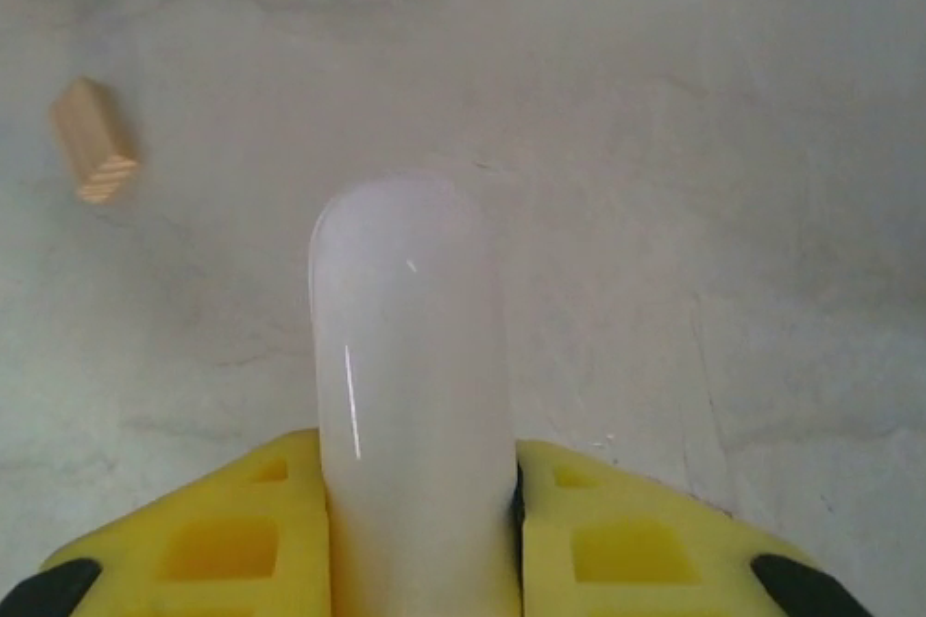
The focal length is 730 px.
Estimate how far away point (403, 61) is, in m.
0.279
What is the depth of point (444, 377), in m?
0.073
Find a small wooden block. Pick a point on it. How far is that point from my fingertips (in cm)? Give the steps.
Where the fingertips would meet: at (424, 481), depth: about 9.3 cm
Small wooden block: at (98, 148), depth: about 33.4 cm
Forward = object depth - fingertip depth = 33.4 - 9.3 = 24.1 cm
Right of the fingertips: about -14.6 cm
Down from the fingertips: about -6.2 cm
Straight-line distance = sqrt(forward^2 + right^2 + down^2) = sqrt(24.1^2 + (-14.6)^2 + (-6.2)^2) = 28.9 cm
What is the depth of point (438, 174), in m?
0.259
